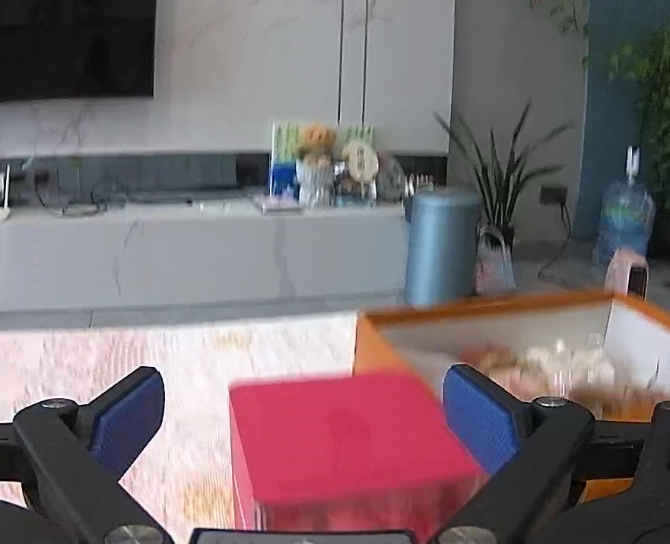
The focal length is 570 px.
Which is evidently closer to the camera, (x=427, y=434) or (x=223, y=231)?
(x=427, y=434)

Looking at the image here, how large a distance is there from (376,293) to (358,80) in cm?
78.0

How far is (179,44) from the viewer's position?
1.77 metres

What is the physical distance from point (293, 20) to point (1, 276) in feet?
4.34

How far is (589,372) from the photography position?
0.48m

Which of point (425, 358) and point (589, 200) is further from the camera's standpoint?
point (589, 200)

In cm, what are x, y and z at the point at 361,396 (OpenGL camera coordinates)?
(1.6, -7.1, -32.1)

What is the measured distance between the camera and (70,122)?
1.73 meters

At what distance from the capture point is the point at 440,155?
7.190 feet

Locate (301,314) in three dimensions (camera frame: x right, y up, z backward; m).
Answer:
(-0.107, -0.136, -1.824)

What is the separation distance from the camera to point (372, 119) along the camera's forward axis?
2068 millimetres

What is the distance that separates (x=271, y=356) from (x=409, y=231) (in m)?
1.33

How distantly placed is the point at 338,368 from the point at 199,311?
1.26 metres

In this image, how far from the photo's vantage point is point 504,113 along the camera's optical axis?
223.7 centimetres

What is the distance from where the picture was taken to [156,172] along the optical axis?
1.89m

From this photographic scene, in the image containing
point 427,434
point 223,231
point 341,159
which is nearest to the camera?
point 427,434

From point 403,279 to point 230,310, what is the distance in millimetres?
618

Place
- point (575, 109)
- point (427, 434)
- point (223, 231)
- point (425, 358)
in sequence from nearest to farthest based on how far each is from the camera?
point (427, 434) → point (425, 358) → point (223, 231) → point (575, 109)

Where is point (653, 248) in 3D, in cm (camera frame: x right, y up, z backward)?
(158.7, 9.9, -250.4)

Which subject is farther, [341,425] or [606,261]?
[606,261]

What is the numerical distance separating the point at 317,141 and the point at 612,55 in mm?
1469

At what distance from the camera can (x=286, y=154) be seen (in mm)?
1978

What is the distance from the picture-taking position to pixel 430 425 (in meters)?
0.29
